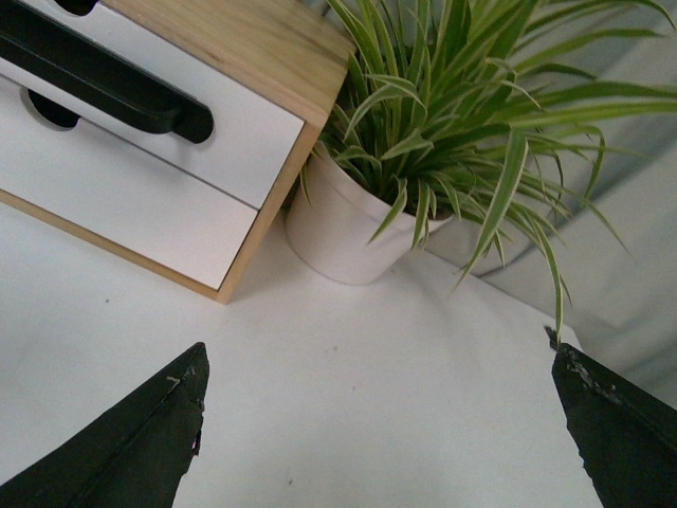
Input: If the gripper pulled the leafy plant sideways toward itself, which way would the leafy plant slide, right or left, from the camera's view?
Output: left
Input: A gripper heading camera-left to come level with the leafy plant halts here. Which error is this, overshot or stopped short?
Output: overshot
